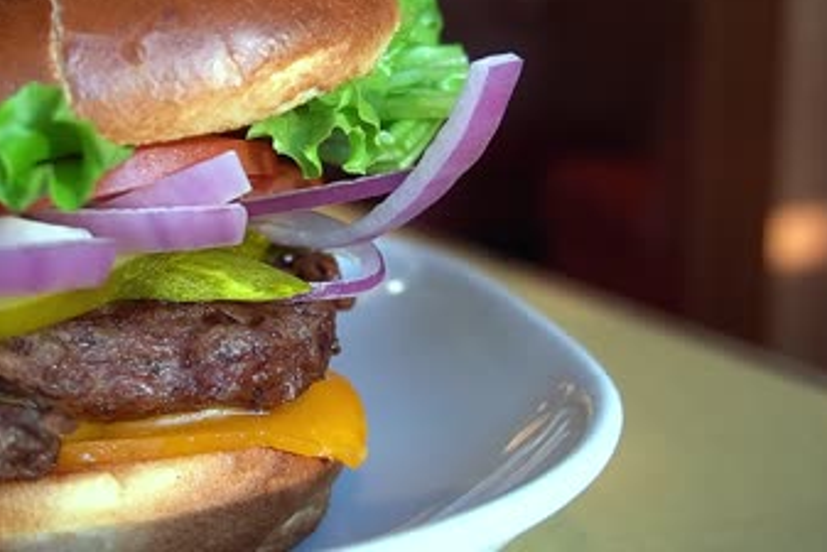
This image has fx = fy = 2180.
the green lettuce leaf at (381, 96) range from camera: 47.7 centimeters
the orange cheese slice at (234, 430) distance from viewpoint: 44.0 centimeters
